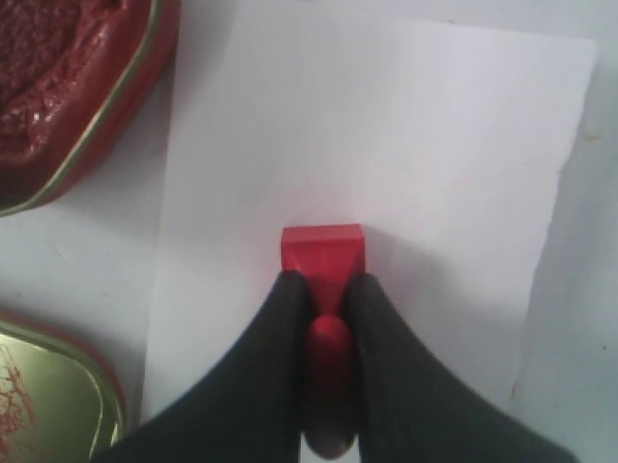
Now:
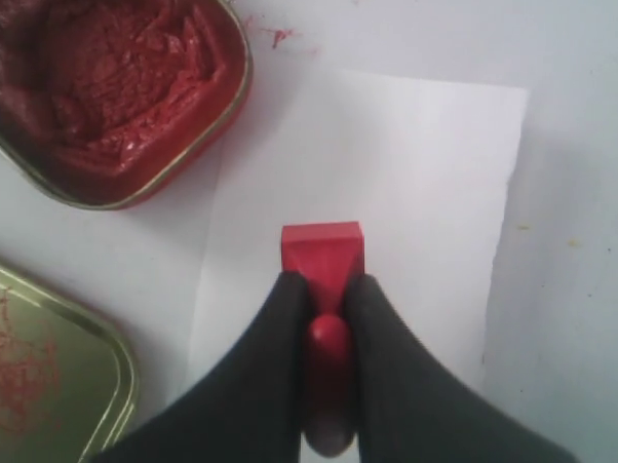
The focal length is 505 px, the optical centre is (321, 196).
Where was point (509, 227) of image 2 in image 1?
[609, 68]
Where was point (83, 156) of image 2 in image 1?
out of view
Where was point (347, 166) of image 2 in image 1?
[334, 13]
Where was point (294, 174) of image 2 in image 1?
[251, 41]
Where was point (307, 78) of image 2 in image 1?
out of view
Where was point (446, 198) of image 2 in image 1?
[502, 39]
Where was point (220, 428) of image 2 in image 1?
on the gripper
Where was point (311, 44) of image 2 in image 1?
out of view
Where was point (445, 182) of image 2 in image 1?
[498, 11]
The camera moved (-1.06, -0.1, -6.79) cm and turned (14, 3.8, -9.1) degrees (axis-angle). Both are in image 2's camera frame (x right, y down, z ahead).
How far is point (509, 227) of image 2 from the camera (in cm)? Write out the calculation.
In image 1: (609, 68)
Lens distortion: small
Corrected for the turn = (609, 68) rotated by (-14, -3.8, 9.1) degrees = (567, 237)
Disparity in x = 567 − 509 = 58 px
Pixels from centre = 567 − 321 = 246 px
Depth = (focal length × move right − pixels from centre × move ahead) ÷ disparity = (505 × (-1.06) − 246 × (-6.79)) ÷ 58 = (-535.3 − (-1670.34)) ÷ 58 = 1135.04 ÷ 58 = 19.6 cm
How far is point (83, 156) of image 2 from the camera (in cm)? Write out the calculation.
In image 1: out of view, so can't triangulate
Estimated depth ≈ 17.8 cm
